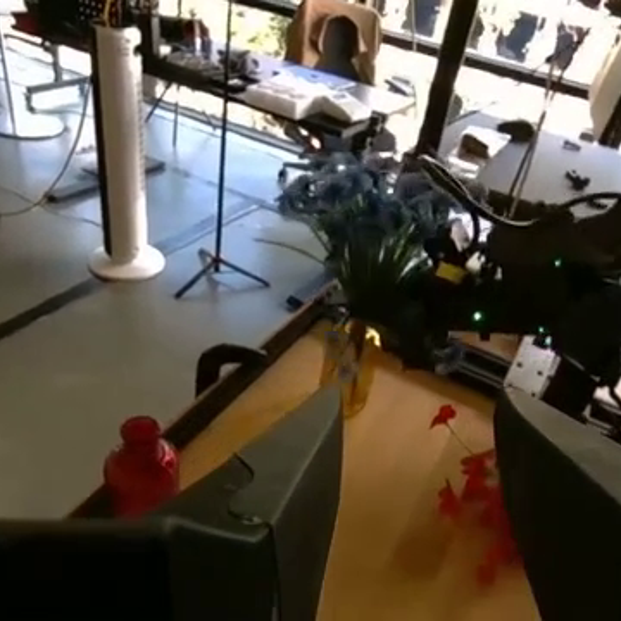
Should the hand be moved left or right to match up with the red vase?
left
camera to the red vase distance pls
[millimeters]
448
